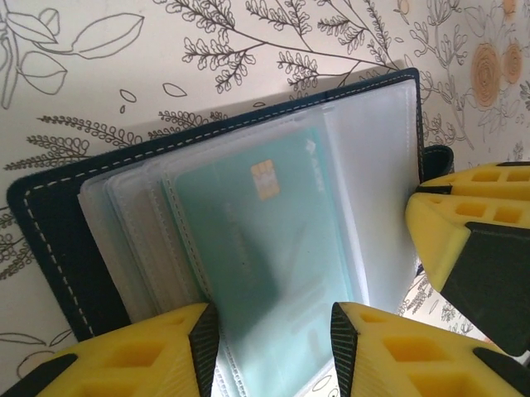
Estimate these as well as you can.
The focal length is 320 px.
The range from the camera to the wallet at (50, 248) is 7.8 cm.
The arm's lateral step to align the jaws with the wallet at (50, 248) is 5.5 cm left.
